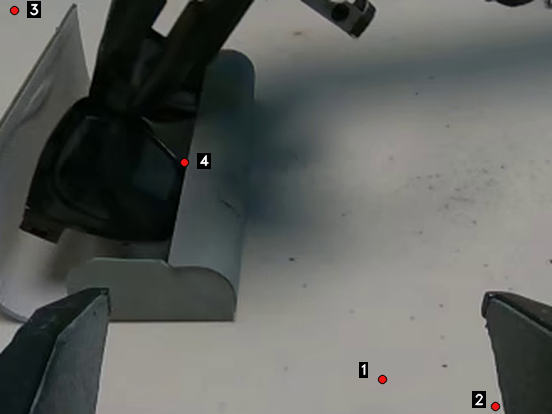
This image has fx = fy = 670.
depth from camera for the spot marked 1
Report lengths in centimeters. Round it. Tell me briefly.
It's about 19 centimeters away.

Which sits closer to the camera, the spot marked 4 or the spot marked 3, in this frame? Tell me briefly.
It's the spot marked 4.

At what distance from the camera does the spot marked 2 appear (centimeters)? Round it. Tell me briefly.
19 centimeters, roughly.

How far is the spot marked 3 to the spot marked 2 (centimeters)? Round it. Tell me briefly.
Somewhere around 40 centimeters.

